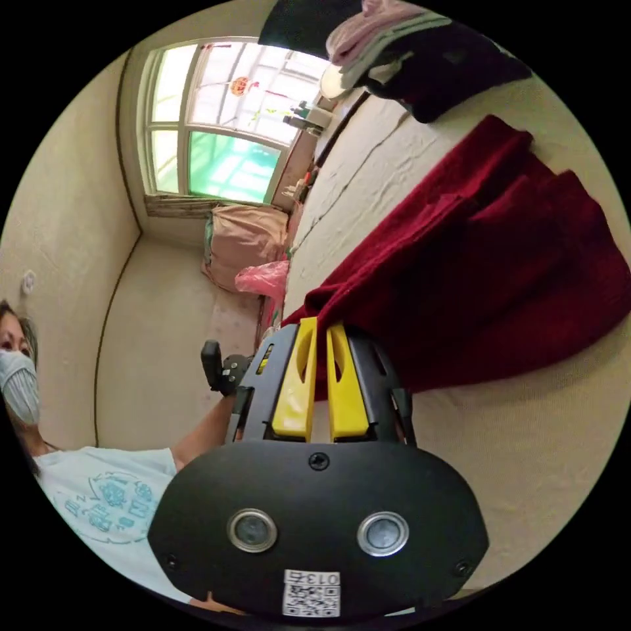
**does the spot at pixel [443, 444] sit further than 30 centimeters away from the lens
(yes/no)**
No

**How far does the spot at pixel [240, 282] lie from the point of view of this shot, in centimeters? Leave out the unit.**
112.6

**How big is the depth gap between the spot at pixel [236, 296] and the spot at pixel [460, 388], in centimeters? Leave out the unit.**
239.6

**how far away is the spot at pixel [417, 454] from the camera in this shot
(Unit: centimeters) Leave out the unit.**
4.4

**What is the depth value of the spot at pixel [188, 246], in centimeters? Leave out the unit.**
232.4

**Estimate the camera's range to the spot at pixel [263, 312]. (Unit: centimeters) Leave out the unit.**
223.3

**what is distance between the spot at pixel [263, 312] and the spot at pixel [240, 282]
(Unit: centimeters) Leave out the unit.**
112.8

